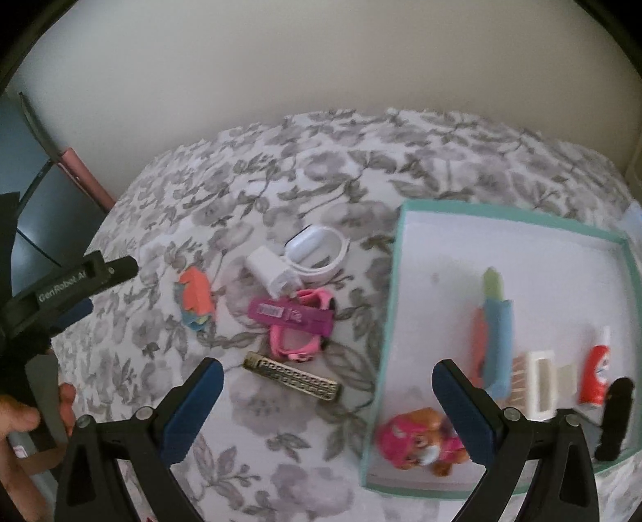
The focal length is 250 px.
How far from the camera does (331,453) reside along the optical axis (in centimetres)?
14.7

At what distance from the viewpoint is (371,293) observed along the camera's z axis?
0.212m

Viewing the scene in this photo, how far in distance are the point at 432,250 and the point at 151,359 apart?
1.095 ft

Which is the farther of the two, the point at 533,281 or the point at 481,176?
the point at 481,176

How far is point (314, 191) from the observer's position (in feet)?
1.000

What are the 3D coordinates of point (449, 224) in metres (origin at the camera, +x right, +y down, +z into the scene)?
(0.123, -0.037, 0.220)

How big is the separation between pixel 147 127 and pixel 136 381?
31.53 inches

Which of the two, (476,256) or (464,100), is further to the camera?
(464,100)

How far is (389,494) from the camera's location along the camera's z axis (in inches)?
3.88

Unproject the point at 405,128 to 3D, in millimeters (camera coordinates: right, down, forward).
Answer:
(128, -208, 338)

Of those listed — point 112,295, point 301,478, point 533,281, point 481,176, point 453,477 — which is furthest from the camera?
point 112,295

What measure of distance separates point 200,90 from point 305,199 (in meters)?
0.502

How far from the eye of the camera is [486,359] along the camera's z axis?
12.3 cm

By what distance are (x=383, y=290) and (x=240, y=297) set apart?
0.466 feet

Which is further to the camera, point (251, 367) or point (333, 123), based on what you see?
point (333, 123)

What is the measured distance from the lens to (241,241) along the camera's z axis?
0.294 metres

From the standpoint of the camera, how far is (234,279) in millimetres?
264

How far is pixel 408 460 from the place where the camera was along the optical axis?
0.108 meters

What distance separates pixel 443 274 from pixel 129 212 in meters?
0.677

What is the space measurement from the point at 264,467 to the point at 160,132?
897 mm

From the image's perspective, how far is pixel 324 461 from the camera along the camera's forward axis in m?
0.145

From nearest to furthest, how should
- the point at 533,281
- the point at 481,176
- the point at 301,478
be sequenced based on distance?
the point at 301,478 → the point at 533,281 → the point at 481,176

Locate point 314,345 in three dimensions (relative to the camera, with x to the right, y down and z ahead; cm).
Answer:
(-0.5, 6.4, 18.3)
